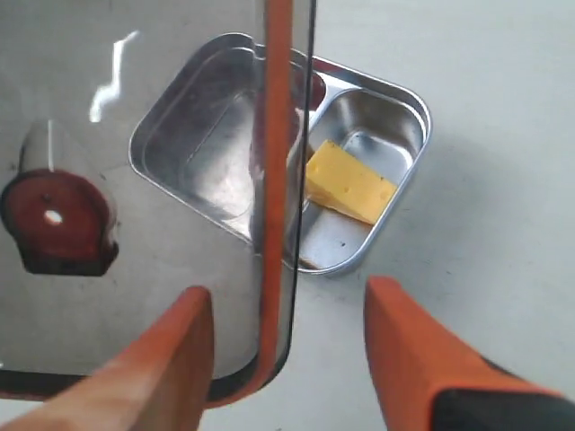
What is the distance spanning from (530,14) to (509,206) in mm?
174

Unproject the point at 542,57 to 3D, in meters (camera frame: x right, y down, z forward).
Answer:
(0.204, -0.111, 0.356)

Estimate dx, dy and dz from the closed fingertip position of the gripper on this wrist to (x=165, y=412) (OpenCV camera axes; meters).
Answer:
(-0.023, 0.004, -0.042)

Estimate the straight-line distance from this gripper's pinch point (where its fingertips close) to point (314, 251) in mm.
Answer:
227

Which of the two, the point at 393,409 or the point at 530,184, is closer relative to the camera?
the point at 393,409

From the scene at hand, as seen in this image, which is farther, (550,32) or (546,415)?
(550,32)

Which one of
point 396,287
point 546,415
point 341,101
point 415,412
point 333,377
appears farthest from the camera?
point 341,101

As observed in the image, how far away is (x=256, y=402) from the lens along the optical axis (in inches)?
12.36

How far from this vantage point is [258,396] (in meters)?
0.316

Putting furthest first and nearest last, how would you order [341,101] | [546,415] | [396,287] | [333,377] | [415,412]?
[341,101] → [333,377] → [396,287] → [415,412] → [546,415]

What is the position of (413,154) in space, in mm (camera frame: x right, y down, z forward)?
(100, -33, 349)

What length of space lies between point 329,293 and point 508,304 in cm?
12.0

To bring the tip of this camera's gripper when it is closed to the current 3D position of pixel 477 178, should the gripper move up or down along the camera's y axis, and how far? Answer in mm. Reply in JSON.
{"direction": "up", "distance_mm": 48}

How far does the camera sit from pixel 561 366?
0.896 feet

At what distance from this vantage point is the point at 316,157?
1.047 ft

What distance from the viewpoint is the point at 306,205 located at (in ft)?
1.180

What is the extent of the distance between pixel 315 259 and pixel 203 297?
0.241 m

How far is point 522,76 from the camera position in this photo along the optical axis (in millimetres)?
355

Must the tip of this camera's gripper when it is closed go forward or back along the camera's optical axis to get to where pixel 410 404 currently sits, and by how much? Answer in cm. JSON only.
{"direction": "back", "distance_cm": 3.5}

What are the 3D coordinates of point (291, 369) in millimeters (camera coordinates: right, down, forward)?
(4, 122, 316)

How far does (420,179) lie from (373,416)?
0.567ft

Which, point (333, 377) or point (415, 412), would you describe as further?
point (333, 377)

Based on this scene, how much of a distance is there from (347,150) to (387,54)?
0.102 m

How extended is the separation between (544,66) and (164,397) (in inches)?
14.97

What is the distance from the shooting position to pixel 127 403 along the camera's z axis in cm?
6.7

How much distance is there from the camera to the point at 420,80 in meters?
0.380

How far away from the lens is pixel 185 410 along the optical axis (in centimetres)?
9.3
